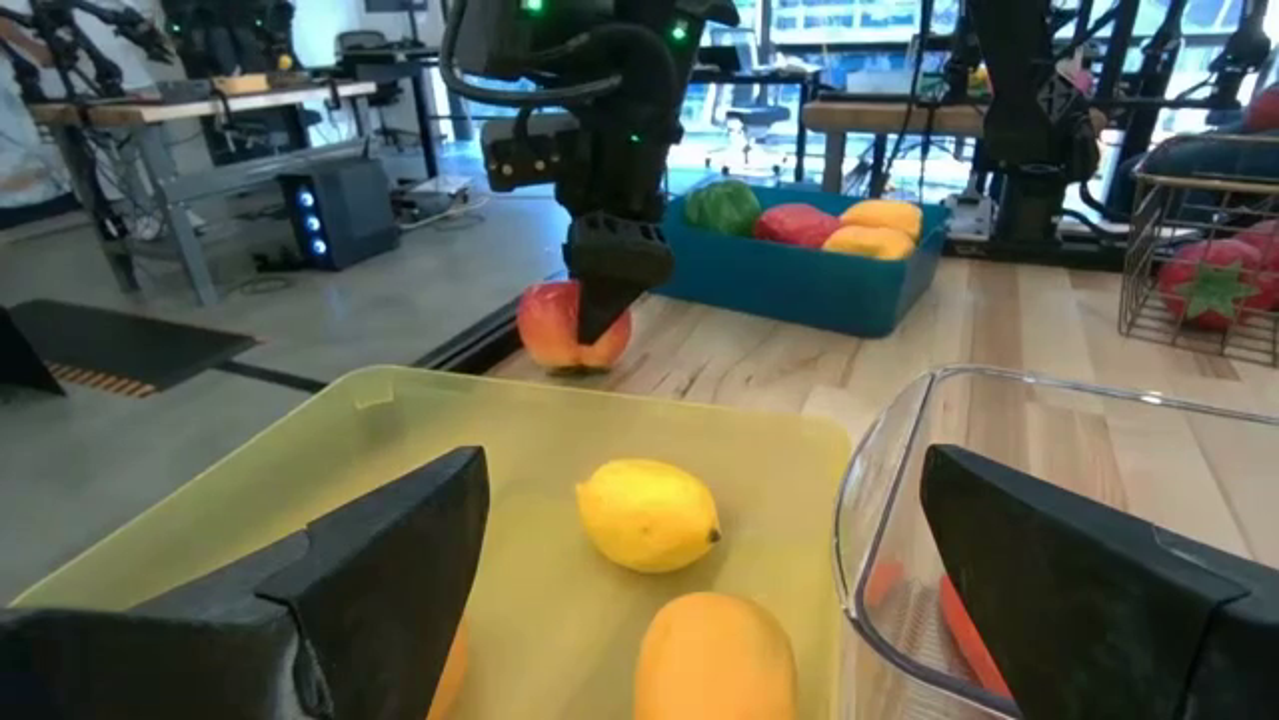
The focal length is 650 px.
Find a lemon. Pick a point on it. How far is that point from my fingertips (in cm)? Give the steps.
Where the fingertips would meet: at (706, 479), depth ~ 11.0 cm
Lemon: at (646, 507), depth ~ 27.4 cm
Forward = object depth - fingertip depth = 27.4 - 11.0 = 16.4 cm
Right of the fingertips ~ -1.0 cm
Down from the fingertips ~ 4.0 cm
Distance = sqrt(forward**2 + right**2 + down**2) = sqrt(16.4**2 + (-1.0)**2 + 4.0**2) = 16.9 cm
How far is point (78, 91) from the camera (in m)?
2.829
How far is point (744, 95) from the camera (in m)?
4.745
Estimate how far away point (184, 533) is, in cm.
26.2
